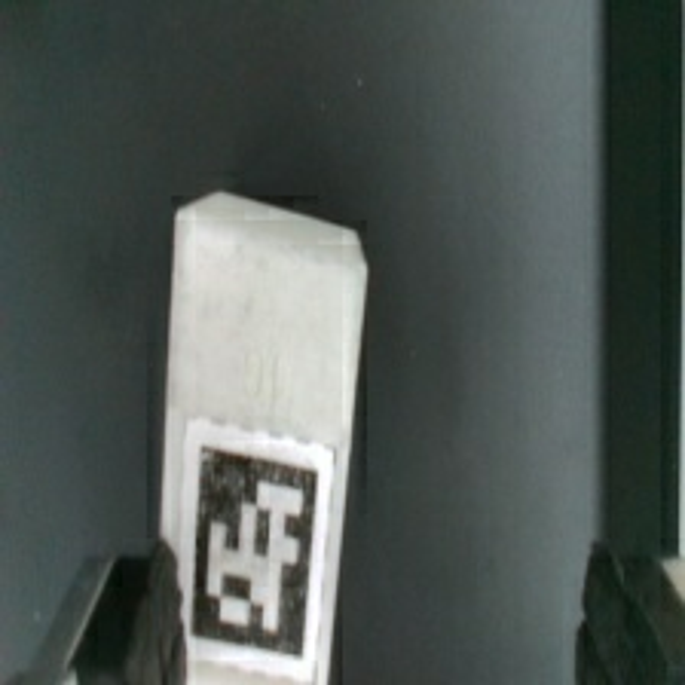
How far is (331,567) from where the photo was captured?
0.082 meters

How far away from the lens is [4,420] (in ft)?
0.353

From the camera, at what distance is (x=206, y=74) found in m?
0.101

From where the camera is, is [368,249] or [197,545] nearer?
[197,545]

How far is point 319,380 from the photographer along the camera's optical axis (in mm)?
78

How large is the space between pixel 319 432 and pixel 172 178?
4.9 centimetres

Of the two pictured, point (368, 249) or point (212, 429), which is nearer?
point (212, 429)

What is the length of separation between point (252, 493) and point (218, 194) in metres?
0.039

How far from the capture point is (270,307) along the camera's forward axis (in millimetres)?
76

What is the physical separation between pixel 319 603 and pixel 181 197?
2.22 inches

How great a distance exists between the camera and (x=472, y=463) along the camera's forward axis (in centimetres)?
11.2

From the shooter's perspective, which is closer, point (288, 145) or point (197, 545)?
point (197, 545)

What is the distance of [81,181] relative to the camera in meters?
0.102

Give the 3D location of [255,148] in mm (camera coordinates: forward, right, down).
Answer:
(103, -20, -23)

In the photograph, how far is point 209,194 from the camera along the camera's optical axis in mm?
104

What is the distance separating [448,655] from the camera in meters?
0.117

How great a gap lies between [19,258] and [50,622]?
0.048 metres

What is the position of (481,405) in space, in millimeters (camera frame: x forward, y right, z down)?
(111, 31, 9)

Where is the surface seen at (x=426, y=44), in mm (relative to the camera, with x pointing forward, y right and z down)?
(102, 17, -35)

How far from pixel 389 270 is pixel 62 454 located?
77 mm

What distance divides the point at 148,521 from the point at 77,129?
50 millimetres
